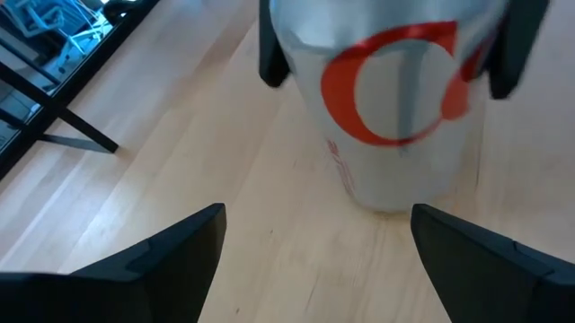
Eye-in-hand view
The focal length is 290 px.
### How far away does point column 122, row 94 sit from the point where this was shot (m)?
0.37 metres

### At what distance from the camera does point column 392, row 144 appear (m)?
0.10 metres

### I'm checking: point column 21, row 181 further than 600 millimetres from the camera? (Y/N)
N

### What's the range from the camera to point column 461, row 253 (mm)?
79 millimetres

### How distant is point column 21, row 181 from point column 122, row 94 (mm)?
160 millimetres

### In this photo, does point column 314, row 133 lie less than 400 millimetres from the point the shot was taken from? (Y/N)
Y

